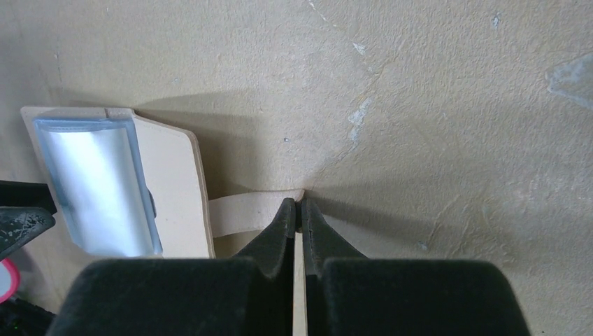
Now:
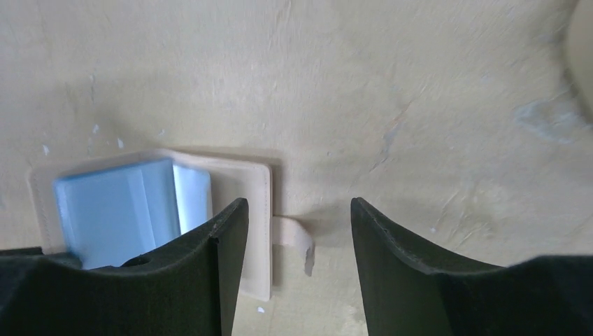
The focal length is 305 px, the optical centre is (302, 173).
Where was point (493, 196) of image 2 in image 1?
[513, 206]
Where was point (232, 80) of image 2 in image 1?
[176, 49]
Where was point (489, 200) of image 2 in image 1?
[507, 212]
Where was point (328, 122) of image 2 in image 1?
[282, 98]
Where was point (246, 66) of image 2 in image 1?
[187, 31]
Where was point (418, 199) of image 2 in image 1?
[402, 203]
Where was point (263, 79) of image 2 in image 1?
[207, 46]
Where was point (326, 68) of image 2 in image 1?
[273, 26]
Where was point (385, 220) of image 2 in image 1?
on the gripper
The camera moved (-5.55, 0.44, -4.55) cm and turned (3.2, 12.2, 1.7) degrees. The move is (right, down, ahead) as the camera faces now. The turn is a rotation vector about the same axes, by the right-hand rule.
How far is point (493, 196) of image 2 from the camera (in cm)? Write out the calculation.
Match in image 1: (513, 206)
Lens distortion: small
With the camera's turn undone = (513, 206) rotated by (-3.2, -12.2, -1.7) degrees = (430, 214)
Shift in x = 430 - 493 = -63 px
Pixels from centre = 430 - 302 = 128 px
Depth = (focal length * move right - pixels from centre * move ahead) / shift = (305 * (-5.55) - 128 * (-4.55)) / (-63) = (-1692.75 - (-582.4)) / (-63) = -1110.35 / (-63) = 17.6 cm
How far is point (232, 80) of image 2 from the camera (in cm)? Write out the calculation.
Match in image 1: (176, 49)
Lens distortion: small
With the camera's turn undone = (176, 49) rotated by (-3.2, -12.2, -1.7) degrees = (91, 60)
Shift in x = 91 - 232 = -141 px
Pixels from centre = 91 - 302 = -211 px
Depth = (focal length * move right - pixels from centre * move ahead) / shift = (305 * (-5.55) - (-211) * (-4.55)) / (-141) = (-1692.75 - 960.05) / (-141) = -2652.8 / (-141) = 18.8 cm
